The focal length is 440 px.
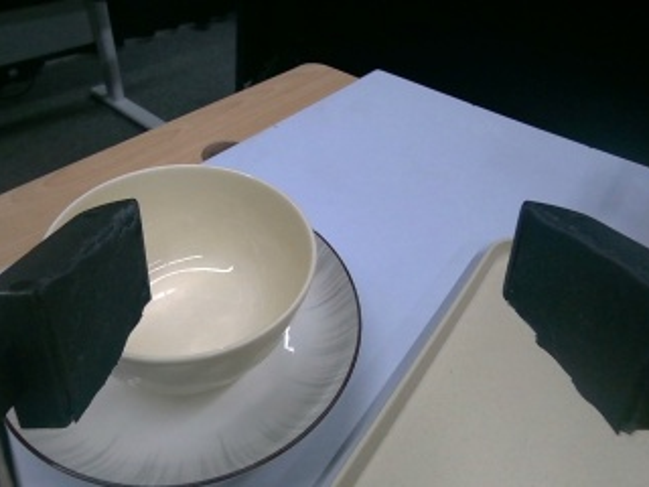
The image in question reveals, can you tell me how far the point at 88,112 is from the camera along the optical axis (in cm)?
170.9

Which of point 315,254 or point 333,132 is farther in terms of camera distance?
point 333,132

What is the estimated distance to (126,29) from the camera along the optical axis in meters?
2.036

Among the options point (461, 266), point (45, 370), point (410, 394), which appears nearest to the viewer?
point (45, 370)

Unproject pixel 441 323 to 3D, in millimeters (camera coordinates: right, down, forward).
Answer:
(66, 46, 255)

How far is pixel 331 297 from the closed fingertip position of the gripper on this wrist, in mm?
139

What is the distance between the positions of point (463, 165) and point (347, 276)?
8.60 inches

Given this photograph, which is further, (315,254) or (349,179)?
(349,179)

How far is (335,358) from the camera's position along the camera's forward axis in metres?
0.221

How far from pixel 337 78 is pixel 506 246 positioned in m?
0.345

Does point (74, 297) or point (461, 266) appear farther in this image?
point (461, 266)

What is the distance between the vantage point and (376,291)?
0.285m

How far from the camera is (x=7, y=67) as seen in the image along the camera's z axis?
1.733 meters

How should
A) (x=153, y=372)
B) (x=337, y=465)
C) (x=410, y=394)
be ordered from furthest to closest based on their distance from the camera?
(x=410, y=394) > (x=337, y=465) > (x=153, y=372)

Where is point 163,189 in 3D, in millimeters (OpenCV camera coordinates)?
(-88, -29, 232)

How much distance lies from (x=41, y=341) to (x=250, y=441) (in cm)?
15.0

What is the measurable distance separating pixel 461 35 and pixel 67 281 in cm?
70.0

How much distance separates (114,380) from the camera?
21.1cm

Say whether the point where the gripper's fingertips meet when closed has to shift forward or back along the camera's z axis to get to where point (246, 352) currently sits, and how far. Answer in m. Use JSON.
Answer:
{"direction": "forward", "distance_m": 0.055}

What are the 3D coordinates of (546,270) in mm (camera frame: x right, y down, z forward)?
(44, 6, 91)

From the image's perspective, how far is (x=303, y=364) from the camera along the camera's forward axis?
22.9cm

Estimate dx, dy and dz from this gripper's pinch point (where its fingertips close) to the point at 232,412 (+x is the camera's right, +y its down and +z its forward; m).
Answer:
(-0.047, 0.075, 0.094)

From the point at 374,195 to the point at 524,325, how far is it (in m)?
0.147

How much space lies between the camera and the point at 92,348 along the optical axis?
0.072 meters

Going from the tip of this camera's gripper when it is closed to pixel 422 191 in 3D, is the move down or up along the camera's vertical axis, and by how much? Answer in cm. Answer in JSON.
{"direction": "up", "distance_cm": 5.0}

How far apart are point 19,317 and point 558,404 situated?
26.0 centimetres

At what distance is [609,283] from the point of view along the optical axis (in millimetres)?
76
